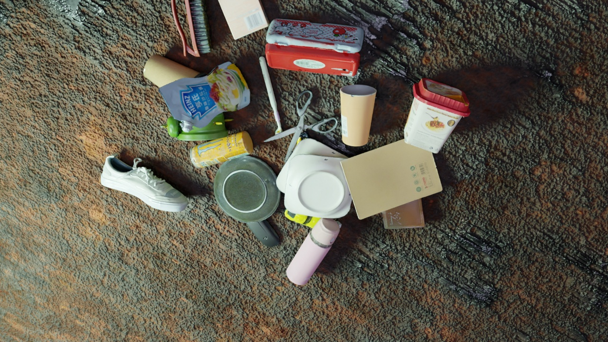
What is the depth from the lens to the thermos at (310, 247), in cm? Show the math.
Opposite edges: (333, 219), (293, 283)
Physical size across the view ≈ 19.5 cm
Size in the image = √((333 − 293)² + (283 − 219)²) = 75 px
Focal length ≈ 440 px
Depth = focal length × physical size ÷ size in the image = 440 × 19.5 ÷ 75 = 114.4 cm
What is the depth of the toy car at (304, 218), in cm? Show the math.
Opposite edges: (284, 213), (318, 221)
Physical size across the view ≈ 8.9 cm
Size in the image = √((318 − 284)² + (221 − 213)²) = 35 px
Depth = focal length × physical size ÷ size in the image = 440 × 8.9 ÷ 35 = 111.9 cm
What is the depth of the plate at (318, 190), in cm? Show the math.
Opposite edges: (277, 185), (348, 185)
Physical size across the view ≈ 16.6 cm
Size in the image = 348 − 277 = 71 px
Depth = focal length × physical size ÷ size in the image = 440 × 16.6 ÷ 71 = 102.9 cm
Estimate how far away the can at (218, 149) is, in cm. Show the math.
Opposite edges: (190, 159), (252, 140)
Physical size across the view ≈ 15.6 cm
Size in the image = √((252 − 190)² + (159 − 140)²) = 65 px
Depth = focal length × physical size ÷ size in the image = 440 × 15.6 ÷ 65 = 105.6 cm
